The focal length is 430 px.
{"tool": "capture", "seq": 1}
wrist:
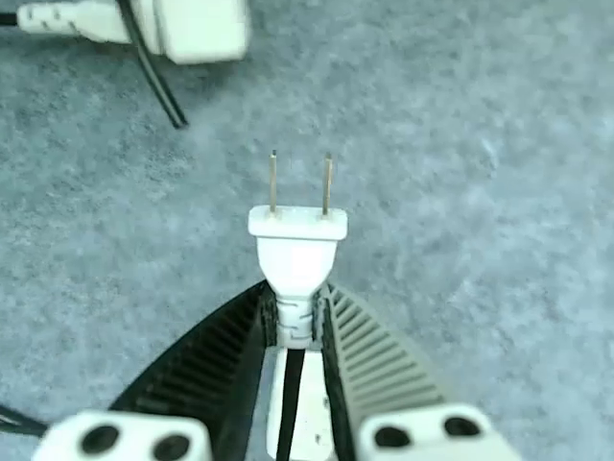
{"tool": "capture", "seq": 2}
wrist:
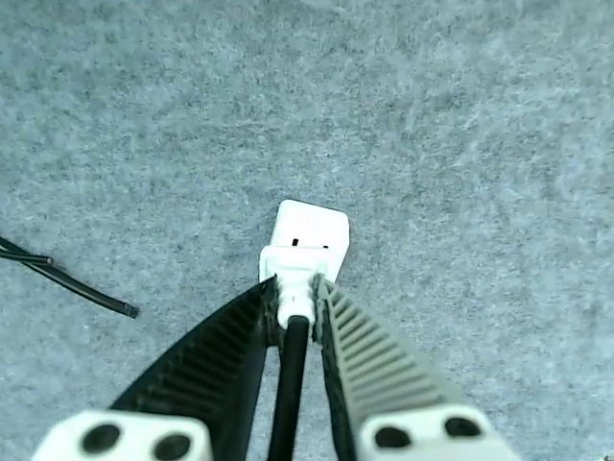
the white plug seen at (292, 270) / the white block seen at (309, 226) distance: 0.03 m
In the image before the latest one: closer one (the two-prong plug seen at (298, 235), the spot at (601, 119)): The two-prong plug seen at (298, 235)
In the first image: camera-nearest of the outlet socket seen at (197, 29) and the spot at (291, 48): The outlet socket seen at (197, 29)
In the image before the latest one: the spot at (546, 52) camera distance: 0.14 m
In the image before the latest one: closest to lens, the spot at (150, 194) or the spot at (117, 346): The spot at (150, 194)
